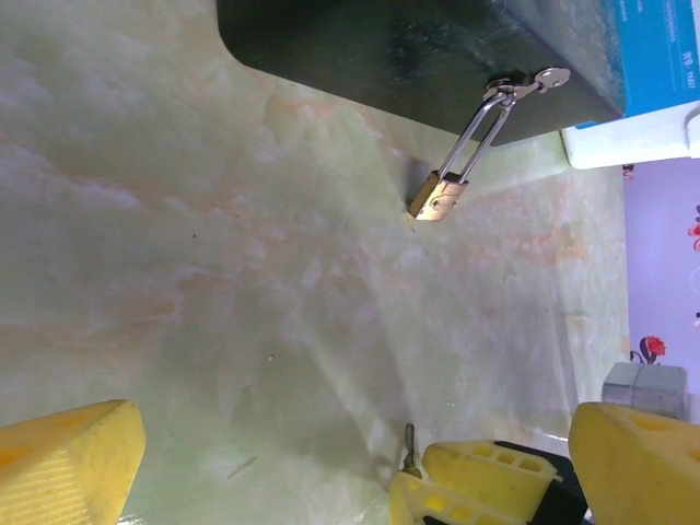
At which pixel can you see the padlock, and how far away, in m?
(438, 197), 0.225 m

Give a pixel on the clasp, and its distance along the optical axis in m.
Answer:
(552,78), 0.191 m

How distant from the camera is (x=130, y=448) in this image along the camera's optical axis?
0.091 m

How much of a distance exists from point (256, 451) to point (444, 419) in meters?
0.131

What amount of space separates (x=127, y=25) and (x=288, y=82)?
6.4 centimetres

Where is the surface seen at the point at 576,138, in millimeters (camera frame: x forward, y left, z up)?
(435, -232, 126)

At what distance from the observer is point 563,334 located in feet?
1.359

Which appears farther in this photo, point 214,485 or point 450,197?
point 450,197

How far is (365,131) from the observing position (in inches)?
8.47

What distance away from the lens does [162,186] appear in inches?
5.44

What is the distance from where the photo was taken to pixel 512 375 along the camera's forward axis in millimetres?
322

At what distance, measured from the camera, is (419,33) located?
0.150m

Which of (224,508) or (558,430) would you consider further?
(558,430)

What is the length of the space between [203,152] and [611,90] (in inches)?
9.09

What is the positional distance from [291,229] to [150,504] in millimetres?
106

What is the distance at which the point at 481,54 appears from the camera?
0.168 m

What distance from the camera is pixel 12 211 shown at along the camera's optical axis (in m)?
0.109

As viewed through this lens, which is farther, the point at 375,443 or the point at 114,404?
the point at 375,443

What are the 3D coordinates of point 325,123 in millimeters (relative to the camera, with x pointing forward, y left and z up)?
(195, 11, 63)
